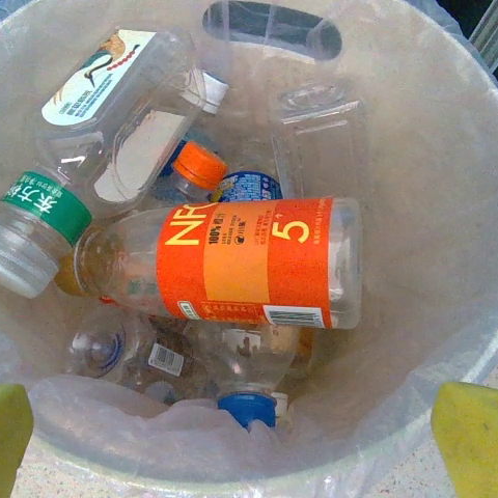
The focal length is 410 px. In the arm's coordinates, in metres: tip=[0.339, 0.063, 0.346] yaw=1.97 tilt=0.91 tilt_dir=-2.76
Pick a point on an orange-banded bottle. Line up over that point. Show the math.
Orange-banded bottle: at (244, 259)
Where the gripper would land: (228, 421)
Offset right in the picture ~ 0.007 m
Offset up in the picture ~ 0.061 m
Picture right, in the arm's axes = (cos(yaw), sin(yaw)) = (cos(1.97), sin(1.97)) = (-0.389, 0.921)
Picture up, in the arm's axes = (-sin(yaw), cos(yaw)) = (-0.921, -0.389)
Move = offset right * picture right + offset up * picture up = 0.007 * (-0.389, 0.921) + 0.061 * (-0.921, -0.389) = (-0.059, -0.017) m
Target = tip + move = (0.339, 0.063) + (-0.059, -0.017) = (0.280, 0.046) m
Distance to move = sqrt((-0.059)**2 + (-0.017)**2) = 0.061 m
Lined up before moving (within 0.02 m)? 0.061 >= 0.02, so no
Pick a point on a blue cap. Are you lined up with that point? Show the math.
Blue cap: at (244, 407)
Where the gripper would land: (228, 421)
Offset right in the picture ~ 0.010 m
Offset up in the picture ~ 0.010 m
Picture right, in the arm's axes = (cos(yaw), sin(yaw)) = (cos(1.97), sin(1.97)) = (-0.389, 0.921)
Picture up, in the arm's axes = (-sin(yaw), cos(yaw)) = (-0.921, -0.389)
Move = offset right * picture right + offset up * picture up = 0.010 * (-0.389, 0.921) + 0.010 * (-0.921, -0.389) = (-0.013, 0.005) m
Target = tip + move = (0.339, 0.063) + (-0.013, 0.005) = (0.326, 0.068) m
Distance to move = sqrt((-0.013)**2 + 0.005**2) = 0.014 m
Lined up (within 0.02 m)? 0.014 < 0.02, so yes
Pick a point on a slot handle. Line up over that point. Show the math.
Slot handle: at (273, 23)
Where the gripper would land: (228, 421)
Offset right in the picture ~ 0.031 m
Offset up in the picture ~ 0.230 m
Picture right, in the arm's axes = (cos(yaw), sin(yaw)) = (cos(1.97), sin(1.97)) = (-0.389, 0.921)
Picture up, in the arm's axes = (-sin(yaw), cos(yaw)) = (-0.921, -0.389)
Move = offset right * picture right + offset up * picture up = 0.031 * (-0.389, 0.921) + 0.230 * (-0.921, -0.389) = (-0.224, -0.061) m
Target = tip + move = (0.339, 0.063) + (-0.224, -0.061) = (0.115, 0.002) m
Distance to move = sqrt((-0.224)**2 + (-0.061)**2) = 0.232 m
Lined up before moving (within 0.02 m)? 0.232 >= 0.02, so no
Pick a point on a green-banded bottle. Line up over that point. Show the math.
Green-banded bottle: at (31, 213)
Where the gripper would land: (228, 421)
Offset right in the picture ~ -0.086 m
Offset up in the picture ~ 0.086 m
Picture right, in the arm's axes = (cos(yaw), sin(yaw)) = (cos(1.97), sin(1.97)) = (-0.389, 0.921)
Picture up, in the arm's axes = (-sin(yaw), cos(yaw)) = (-0.921, -0.389)
Move = offset right * picture right + offset up * picture up = -0.086 * (-0.389, 0.921) + 0.086 * (-0.921, -0.389) = (-0.046, -0.113) m
Target = tip + move = (0.339, 0.063) + (-0.046, -0.113) = (0.293, -0.050) m
Distance to move = sqrt((-0.046)**2 + (-0.113)**2) = 0.122 m
Lined up before moving (within 0.02 m)? 0.122 >= 0.02, so no
